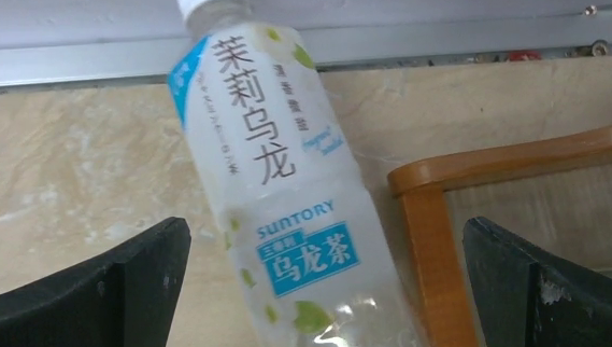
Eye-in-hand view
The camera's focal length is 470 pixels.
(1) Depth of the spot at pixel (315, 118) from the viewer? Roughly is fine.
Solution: Around 0.18 m.
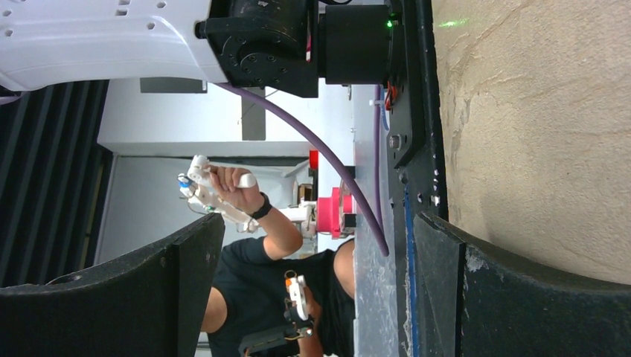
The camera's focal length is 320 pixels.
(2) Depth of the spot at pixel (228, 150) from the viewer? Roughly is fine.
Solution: Around 2.74 m.
